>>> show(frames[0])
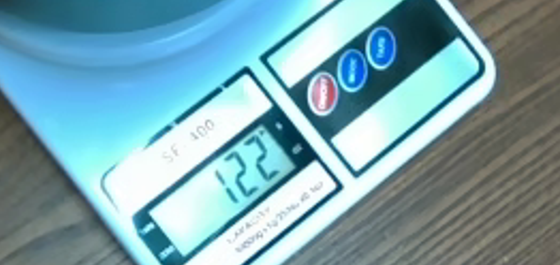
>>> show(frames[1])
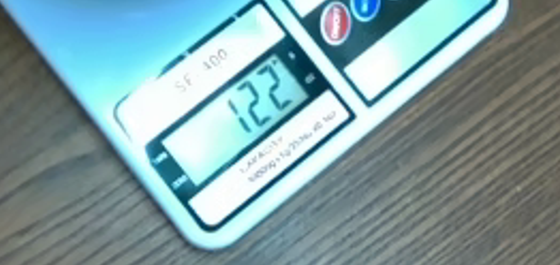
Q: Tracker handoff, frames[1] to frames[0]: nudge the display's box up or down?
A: down
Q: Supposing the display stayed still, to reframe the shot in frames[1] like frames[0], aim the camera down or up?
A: up
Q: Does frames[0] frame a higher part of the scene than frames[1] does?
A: yes
